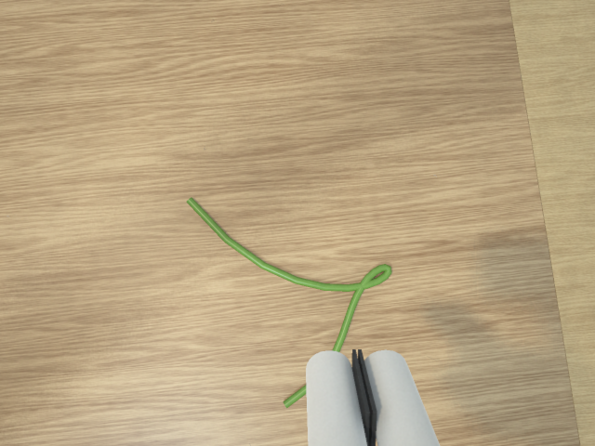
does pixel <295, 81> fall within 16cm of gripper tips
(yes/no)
no
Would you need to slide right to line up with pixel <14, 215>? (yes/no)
no
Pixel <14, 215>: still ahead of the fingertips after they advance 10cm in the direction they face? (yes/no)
yes
